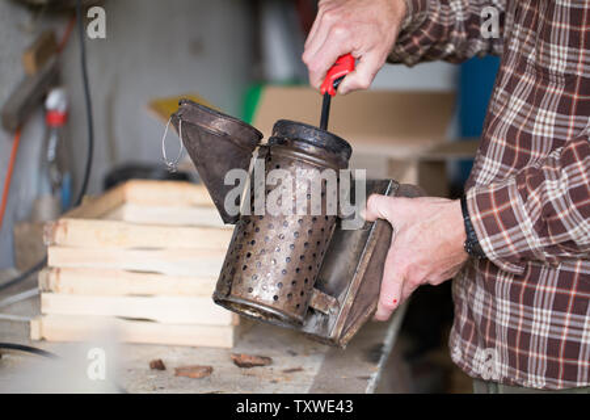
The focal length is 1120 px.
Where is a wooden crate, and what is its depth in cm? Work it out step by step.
Position in the image: (138, 269)
Opposite edges: (41, 288), (224, 251)
Span in the image = √((224 − 41)² + (288 − 251)²) = 187 px
Real span ≈ 23.9 cm
Depth = focal length × real span / span in the image = 1120 × 23.9 / 187 = 143.1 cm
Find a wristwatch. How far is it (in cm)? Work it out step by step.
Position in the image: (471, 234)
Opposite edges: (462, 196), (476, 257)
Span in the image = √((476 − 462)² + (257 − 196)²) = 63 px
Real span ≈ 6.6 cm
Depth = focal length × real span / span in the image = 1120 × 6.6 / 63 = 117.3 cm
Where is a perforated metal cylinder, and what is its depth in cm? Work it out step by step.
Position in the image: (282, 239)
Opposite edges: (256, 318), (316, 129)
Span in the image = √((316 − 256)² + (318 − 129)²) = 198 px
Real span ≈ 20.0 cm
Depth = focal length × real span / span in the image = 1120 × 20.0 / 198 = 113.1 cm
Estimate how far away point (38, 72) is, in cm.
168.8
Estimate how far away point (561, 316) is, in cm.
121.4
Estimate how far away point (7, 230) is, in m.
1.636
